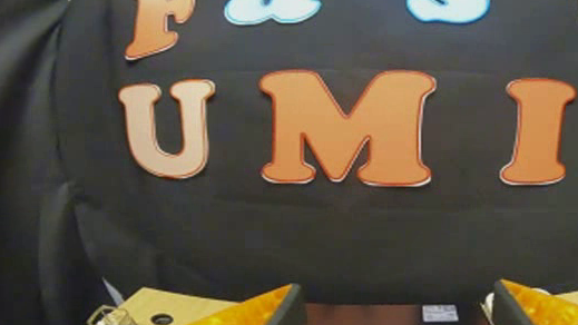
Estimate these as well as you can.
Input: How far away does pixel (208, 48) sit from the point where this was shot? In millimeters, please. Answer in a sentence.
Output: It's roughly 893 mm from the lens.
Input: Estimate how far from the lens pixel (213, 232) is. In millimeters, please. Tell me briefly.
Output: Close to 994 mm.
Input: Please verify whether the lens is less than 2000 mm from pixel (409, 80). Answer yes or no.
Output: yes
